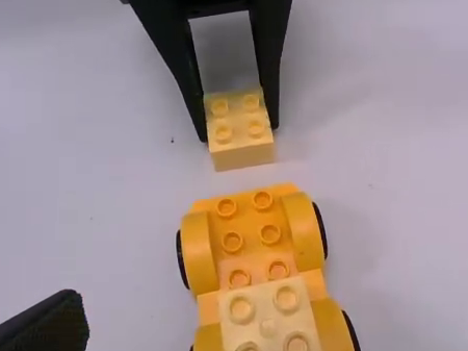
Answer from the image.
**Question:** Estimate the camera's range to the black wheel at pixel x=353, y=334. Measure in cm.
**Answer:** 14.7 centimeters.

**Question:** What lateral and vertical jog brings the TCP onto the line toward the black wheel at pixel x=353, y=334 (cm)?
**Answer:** Right 2.7 centimeters, down 4.8 centimeters.

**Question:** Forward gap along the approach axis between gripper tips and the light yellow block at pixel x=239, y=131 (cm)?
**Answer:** 11.8 centimeters.

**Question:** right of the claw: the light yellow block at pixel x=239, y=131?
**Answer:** Nope.

